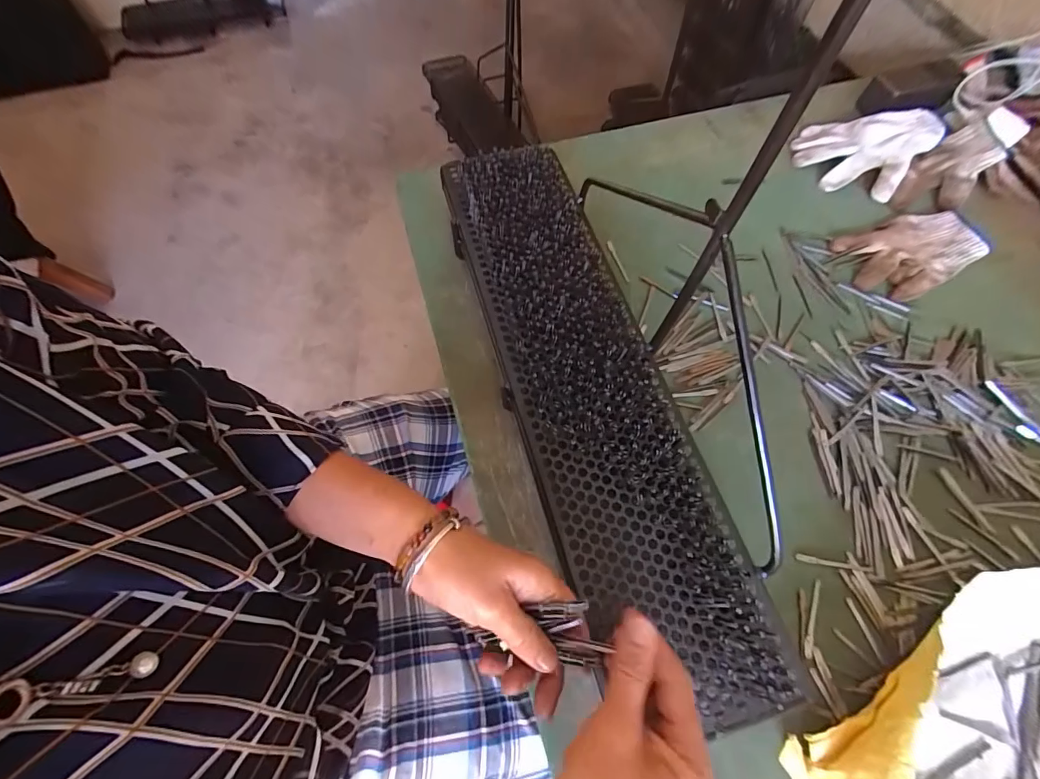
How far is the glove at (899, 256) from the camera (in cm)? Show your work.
Endpoints: (853, 285), (984, 240)
True size ≈ 17.5 cm
Apparent size = sqrt((984 - 853)^2 + (285 - 240)^2) = 139 px
Focal length ≈ 440 px
Distance from the camera = focal length * true size / apparent size = 440 * 17.5 / 139 = 55.4 cm
